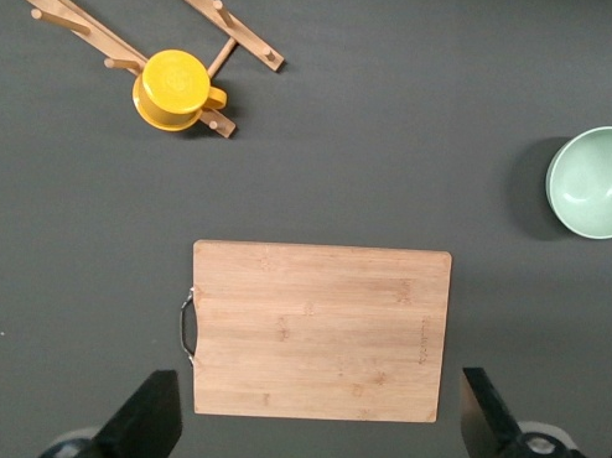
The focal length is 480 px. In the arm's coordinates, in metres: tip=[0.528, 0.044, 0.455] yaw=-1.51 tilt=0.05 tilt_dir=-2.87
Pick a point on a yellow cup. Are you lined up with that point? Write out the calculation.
Yellow cup: at (172, 89)
Going straight down, the gripper lands at: (340, 218)
Offset right in the image ≈ -0.165 m
Offset up in the image ≈ 0.151 m
Image right, in the arm's axes = (cos(yaw), sin(yaw)) = (cos(-1.51), sin(-1.51)) = (0.061, -0.998)
Image up, in the arm's axes = (-sin(yaw), cos(yaw)) = (0.998, 0.061)
Move = offset right × image right + offset up × image up = -0.165 × (0.061, -0.998) + 0.151 × (0.998, 0.061) = (0.141, 0.174) m
Goal = tip + move = (0.528, 0.044) + (0.141, 0.174) = (0.669, 0.218) m
Distance to move = √(0.141² + 0.174²) = 0.224 m
Lined up (within 0.02 m)? 0.224 ≥ 0.02, so no
